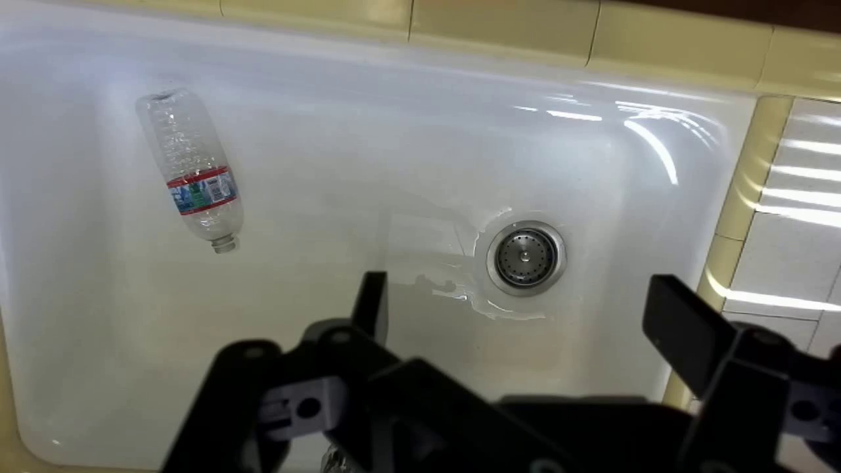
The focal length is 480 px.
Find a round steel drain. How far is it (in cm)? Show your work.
Pixel: (527, 257)
Opposite edges: (487, 258), (565, 258)
Apparent span = 565 − 487 = 78 px
Actual span ≈ 10.9 cm
Distance from the camera = focal length × actual span / apparent span = 480 × 10.9 / 78 = 67.1 cm
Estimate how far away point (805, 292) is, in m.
0.504
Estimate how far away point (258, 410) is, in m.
0.093
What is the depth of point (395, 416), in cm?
9.0
